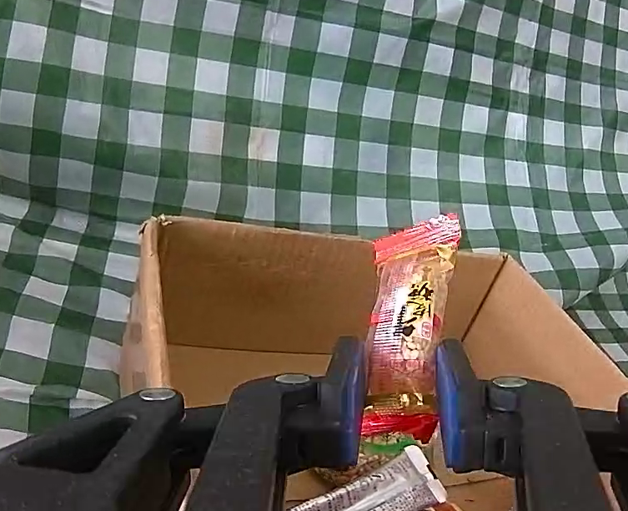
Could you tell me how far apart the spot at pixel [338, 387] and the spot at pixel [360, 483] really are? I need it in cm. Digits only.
23.7

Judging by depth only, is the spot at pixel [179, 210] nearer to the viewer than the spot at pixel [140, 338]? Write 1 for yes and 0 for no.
0

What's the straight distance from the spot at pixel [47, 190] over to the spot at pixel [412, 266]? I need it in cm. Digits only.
47.7

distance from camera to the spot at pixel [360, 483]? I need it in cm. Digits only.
32.7

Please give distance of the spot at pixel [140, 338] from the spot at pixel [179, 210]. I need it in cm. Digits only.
27.8

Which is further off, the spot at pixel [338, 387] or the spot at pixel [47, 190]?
spot at pixel [47, 190]

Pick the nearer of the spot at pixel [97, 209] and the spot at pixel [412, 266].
spot at pixel [412, 266]

